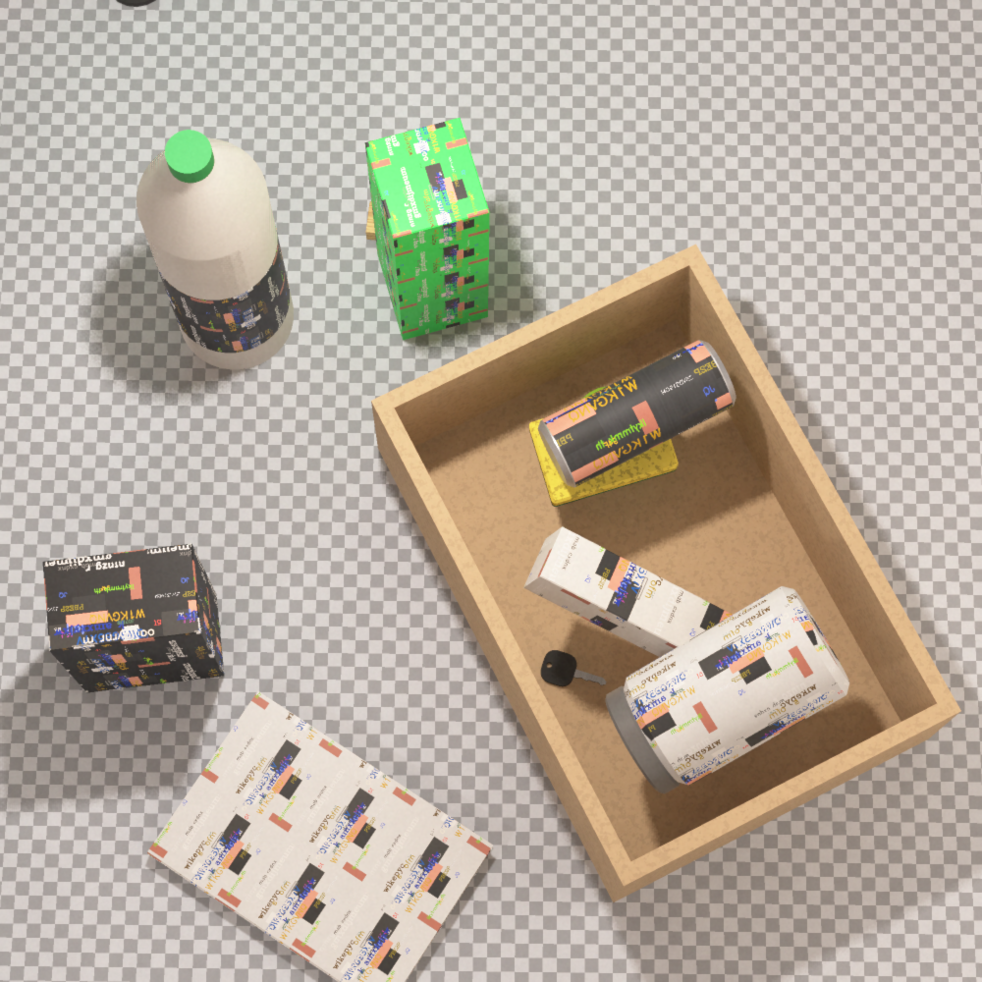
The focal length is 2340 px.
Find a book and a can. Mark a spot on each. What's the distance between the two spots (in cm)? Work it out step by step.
Book: at (319, 848), depth ~ 166.9 cm
Can: at (637, 412), depth ~ 162.4 cm
Difference in the image plane ~ 38.2 cm
Depth difference = 166.9 - 162.4 = 4.5 cm
Total distance = sqrt(difference in the image plane**2 + depth difference**2) = sqrt(38.2**2 + 4.5**2) = 38.5 cm
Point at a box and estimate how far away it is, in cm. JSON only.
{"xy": [134, 618], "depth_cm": 156.6}
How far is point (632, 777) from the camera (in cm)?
169.5
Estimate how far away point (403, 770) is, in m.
1.70
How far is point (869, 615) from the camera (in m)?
1.65
